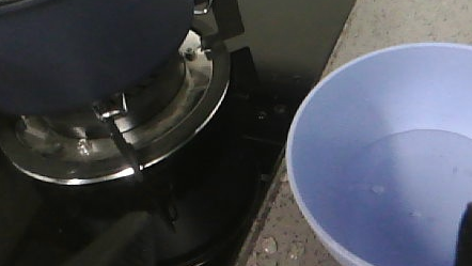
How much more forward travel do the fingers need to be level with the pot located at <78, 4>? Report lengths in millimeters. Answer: Roughly 164 millimeters.
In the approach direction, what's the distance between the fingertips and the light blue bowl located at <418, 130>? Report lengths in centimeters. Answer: Roughly 21.0 centimeters.
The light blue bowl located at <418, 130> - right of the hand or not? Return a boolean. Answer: True
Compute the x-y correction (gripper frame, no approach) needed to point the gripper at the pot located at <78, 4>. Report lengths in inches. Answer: 4.4 inches to the left; 1.0 inches up.
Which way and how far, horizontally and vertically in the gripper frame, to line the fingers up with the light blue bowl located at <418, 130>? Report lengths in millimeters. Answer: 73 millimeters to the right; 64 millimeters down.
